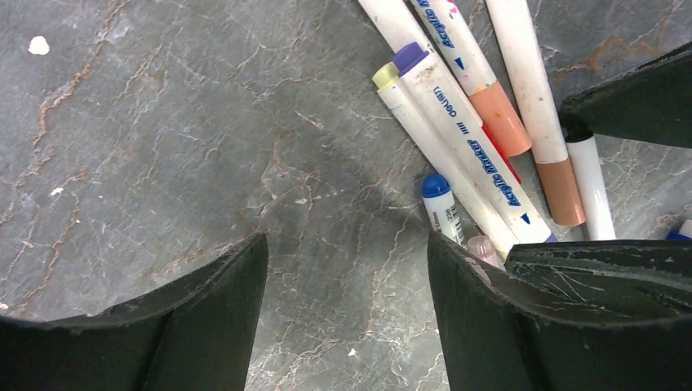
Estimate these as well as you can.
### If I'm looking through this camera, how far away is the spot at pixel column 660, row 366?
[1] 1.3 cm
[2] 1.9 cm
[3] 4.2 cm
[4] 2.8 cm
[3]

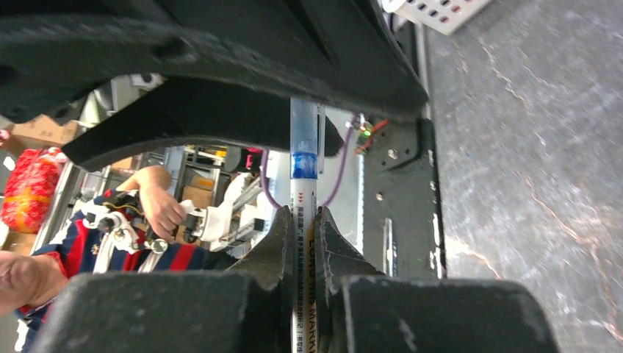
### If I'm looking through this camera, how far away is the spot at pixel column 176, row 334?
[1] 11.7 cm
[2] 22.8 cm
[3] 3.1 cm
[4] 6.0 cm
[3]

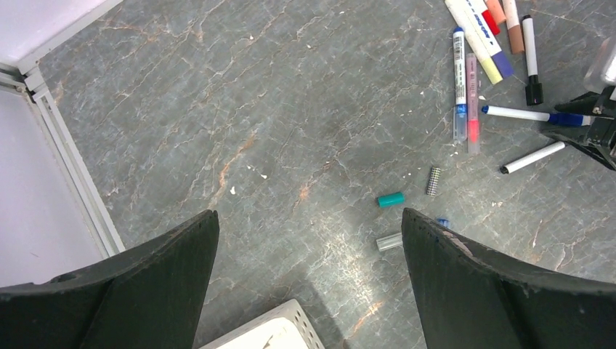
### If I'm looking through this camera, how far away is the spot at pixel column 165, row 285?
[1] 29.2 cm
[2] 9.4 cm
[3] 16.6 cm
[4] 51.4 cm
[2]

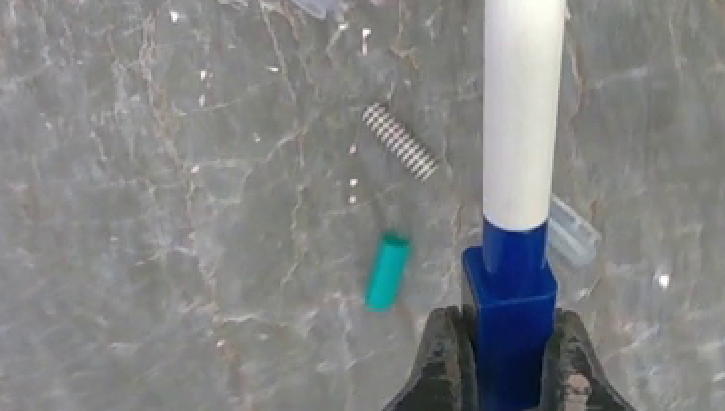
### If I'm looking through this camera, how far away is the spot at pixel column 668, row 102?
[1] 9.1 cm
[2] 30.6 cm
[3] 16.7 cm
[2]

